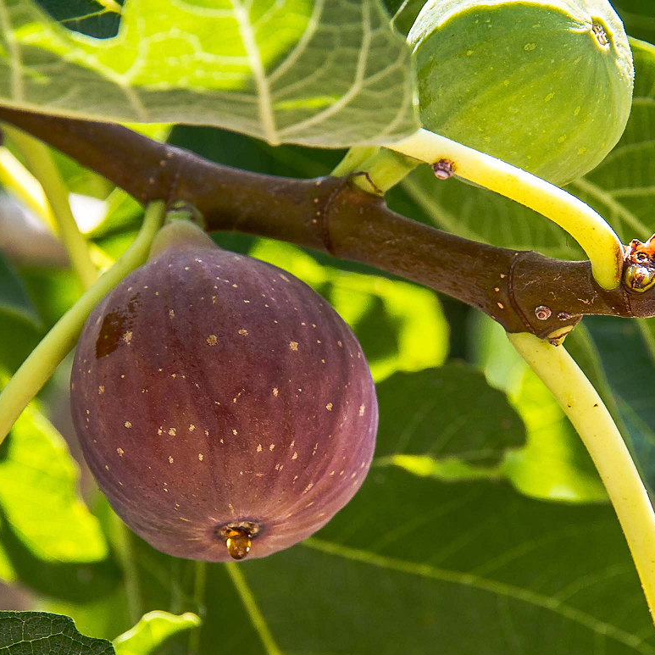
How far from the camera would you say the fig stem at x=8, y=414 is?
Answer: roughly 24cm
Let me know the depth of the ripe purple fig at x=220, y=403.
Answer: roughly 23cm
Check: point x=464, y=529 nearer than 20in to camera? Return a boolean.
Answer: true
